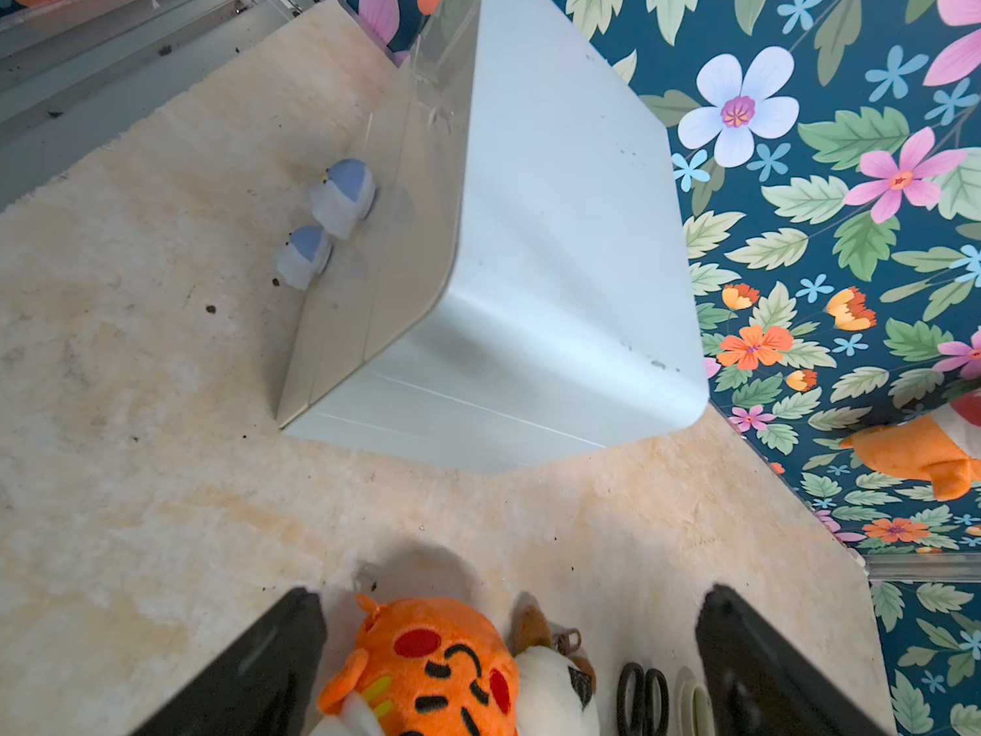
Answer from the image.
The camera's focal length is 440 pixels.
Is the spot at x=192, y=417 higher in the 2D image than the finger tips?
Yes.
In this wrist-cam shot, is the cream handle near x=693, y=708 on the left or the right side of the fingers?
Right.
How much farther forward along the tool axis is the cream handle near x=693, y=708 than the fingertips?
6 inches.
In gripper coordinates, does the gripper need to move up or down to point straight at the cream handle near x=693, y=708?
Down.
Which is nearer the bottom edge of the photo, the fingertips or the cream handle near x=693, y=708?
The cream handle near x=693, y=708.
